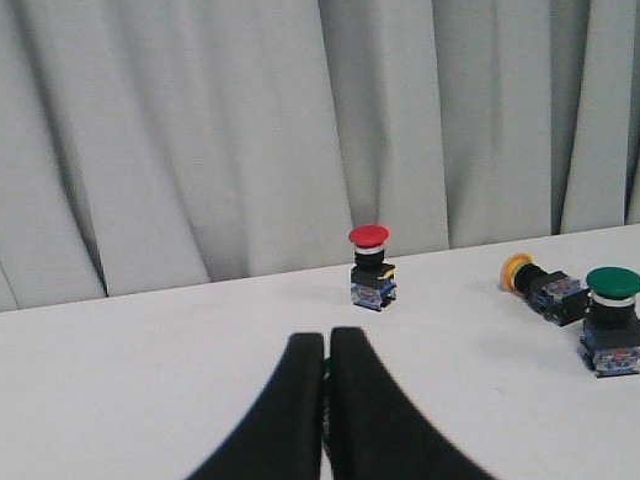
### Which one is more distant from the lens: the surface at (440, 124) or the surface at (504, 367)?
The surface at (440, 124)

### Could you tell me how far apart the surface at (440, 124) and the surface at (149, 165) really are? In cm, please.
30.0 centimetres

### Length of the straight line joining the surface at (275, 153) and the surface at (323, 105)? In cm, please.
7.0 centimetres

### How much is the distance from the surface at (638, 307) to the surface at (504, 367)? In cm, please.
15.1 centimetres

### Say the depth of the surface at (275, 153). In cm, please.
62.1 centimetres

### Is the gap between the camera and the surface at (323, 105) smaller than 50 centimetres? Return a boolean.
False

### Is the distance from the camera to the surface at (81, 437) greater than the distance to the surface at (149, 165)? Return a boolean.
False

